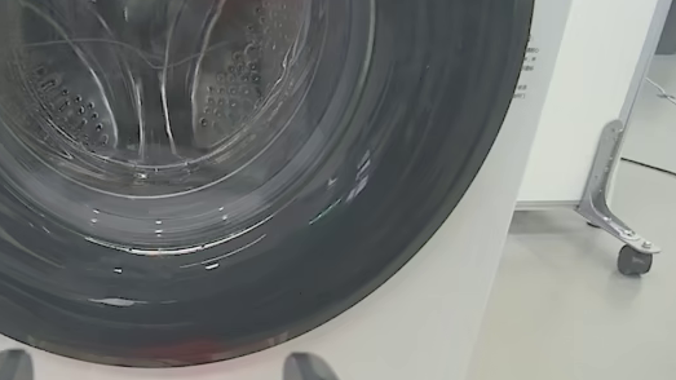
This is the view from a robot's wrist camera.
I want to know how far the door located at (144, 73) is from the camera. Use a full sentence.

From the viewpoint of this photo, the door located at (144, 73) is 0.464 meters away.

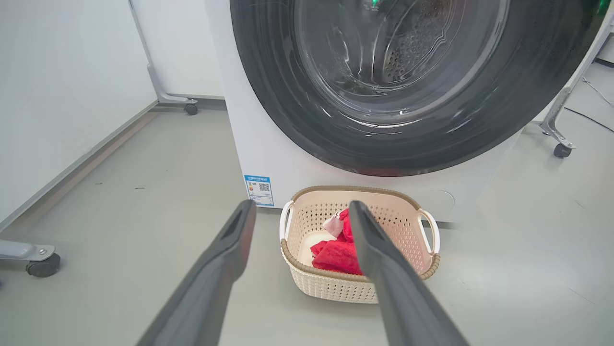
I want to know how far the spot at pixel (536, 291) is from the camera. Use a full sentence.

From the viewpoint of this photo, the spot at pixel (536, 291) is 0.480 meters away.

